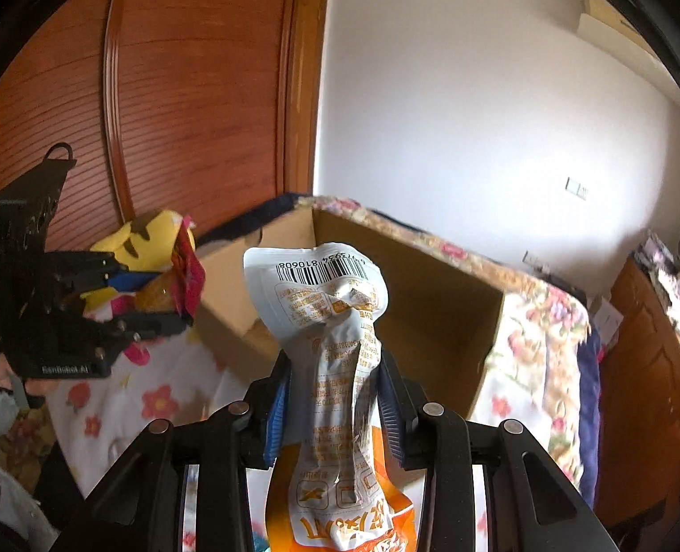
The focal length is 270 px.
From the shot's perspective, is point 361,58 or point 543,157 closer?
point 543,157

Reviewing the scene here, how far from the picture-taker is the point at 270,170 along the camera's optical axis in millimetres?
1097

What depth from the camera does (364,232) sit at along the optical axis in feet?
1.26

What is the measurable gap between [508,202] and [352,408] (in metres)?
1.89

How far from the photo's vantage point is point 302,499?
0.07 m

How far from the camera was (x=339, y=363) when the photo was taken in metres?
0.10

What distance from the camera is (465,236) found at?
1.81m

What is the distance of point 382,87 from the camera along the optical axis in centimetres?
156.2

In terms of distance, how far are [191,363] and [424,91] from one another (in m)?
1.91

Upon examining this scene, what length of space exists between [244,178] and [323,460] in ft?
3.56

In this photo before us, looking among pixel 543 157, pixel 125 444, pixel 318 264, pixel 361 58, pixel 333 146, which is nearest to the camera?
pixel 318 264

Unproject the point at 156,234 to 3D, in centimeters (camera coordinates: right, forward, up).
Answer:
(-47.3, 58.8, 11.1)

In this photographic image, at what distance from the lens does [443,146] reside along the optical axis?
1585 millimetres

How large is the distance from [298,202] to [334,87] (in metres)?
1.23

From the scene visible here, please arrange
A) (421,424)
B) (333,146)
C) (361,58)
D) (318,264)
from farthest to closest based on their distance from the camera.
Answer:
(333,146) → (361,58) → (318,264) → (421,424)

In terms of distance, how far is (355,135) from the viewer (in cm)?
188.1

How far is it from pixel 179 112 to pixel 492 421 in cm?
104.0

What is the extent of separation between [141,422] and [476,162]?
6.365 ft

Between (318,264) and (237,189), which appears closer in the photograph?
(318,264)

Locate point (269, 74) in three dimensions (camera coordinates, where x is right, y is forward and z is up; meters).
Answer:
(-0.270, 0.829, 0.792)

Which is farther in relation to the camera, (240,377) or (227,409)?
(240,377)

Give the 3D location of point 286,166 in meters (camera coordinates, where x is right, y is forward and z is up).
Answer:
(-0.239, 1.155, 0.500)

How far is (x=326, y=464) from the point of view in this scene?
0.254ft
